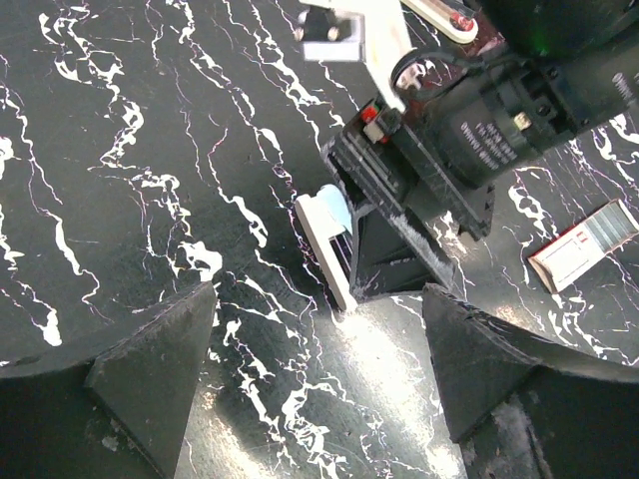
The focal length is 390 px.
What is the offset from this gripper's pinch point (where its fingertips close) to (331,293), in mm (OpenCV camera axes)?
(12, 25, 191)

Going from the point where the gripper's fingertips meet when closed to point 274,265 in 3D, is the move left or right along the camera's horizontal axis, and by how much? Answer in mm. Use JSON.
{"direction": "left", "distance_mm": 39}

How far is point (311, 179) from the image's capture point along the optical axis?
1.194 ft

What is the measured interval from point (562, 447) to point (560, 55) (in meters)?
0.141

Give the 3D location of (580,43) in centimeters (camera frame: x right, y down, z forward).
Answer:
(9.2, -7.1, 13.7)

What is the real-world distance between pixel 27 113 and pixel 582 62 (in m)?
0.410

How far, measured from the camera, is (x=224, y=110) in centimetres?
36.8

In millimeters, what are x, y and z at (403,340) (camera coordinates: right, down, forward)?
(72, 85, 339)

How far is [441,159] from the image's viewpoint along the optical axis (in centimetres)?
20.1

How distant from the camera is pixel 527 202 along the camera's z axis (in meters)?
0.394

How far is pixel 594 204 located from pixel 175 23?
46.9 cm

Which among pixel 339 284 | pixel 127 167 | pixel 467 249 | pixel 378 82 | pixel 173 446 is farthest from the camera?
pixel 467 249

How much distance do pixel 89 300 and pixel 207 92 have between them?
214mm

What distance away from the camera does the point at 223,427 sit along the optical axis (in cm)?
30.1

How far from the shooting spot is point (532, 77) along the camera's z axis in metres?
0.170

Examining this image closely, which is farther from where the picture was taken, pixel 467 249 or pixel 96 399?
pixel 467 249

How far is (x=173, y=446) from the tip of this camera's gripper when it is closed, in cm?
6.8

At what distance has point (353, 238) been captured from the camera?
229 millimetres

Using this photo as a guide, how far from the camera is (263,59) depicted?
388mm

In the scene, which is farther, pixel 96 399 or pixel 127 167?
pixel 127 167

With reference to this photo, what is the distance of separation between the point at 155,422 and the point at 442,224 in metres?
0.323

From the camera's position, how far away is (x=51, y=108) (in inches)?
13.51

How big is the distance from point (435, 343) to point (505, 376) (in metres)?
0.050

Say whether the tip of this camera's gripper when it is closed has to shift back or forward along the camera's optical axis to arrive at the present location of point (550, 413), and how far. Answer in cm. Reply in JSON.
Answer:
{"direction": "back", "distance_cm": 8.1}

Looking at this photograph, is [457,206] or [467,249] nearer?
[457,206]

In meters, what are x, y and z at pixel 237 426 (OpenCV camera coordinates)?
(-0.065, 0.143, 0.303)

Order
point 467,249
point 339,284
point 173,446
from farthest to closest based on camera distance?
1. point 467,249
2. point 339,284
3. point 173,446
